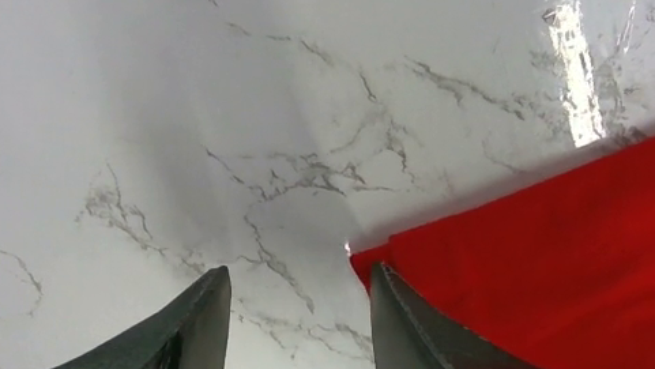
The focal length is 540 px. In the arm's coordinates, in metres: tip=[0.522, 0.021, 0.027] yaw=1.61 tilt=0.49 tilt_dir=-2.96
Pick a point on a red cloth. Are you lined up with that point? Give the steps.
Red cloth: at (593, 271)
Going straight down, the gripper lands at: (300, 260)
Offset right in the picture ≈ 0.084 m
Offset up in the picture ≈ 0.000 m
Picture right, in the arm's axes = (cos(yaw), sin(yaw)) = (cos(1.61), sin(1.61)) = (-0.039, 0.999)
Picture up, in the arm's axes = (-sin(yaw), cos(yaw)) = (-0.999, -0.039)
Move = offset right · picture right + offset up · picture up = 0.084 · (-0.039, 0.999) + 0.000 · (-0.999, -0.039) = (-0.003, 0.084) m
Goal = tip + move = (0.522, 0.021) + (-0.003, 0.084) = (0.519, 0.105) m
Length of the move = √((-0.003)² + 0.084²) = 0.084 m
Lined up (within 0.02 m)? 0.084 ≥ 0.02, so no
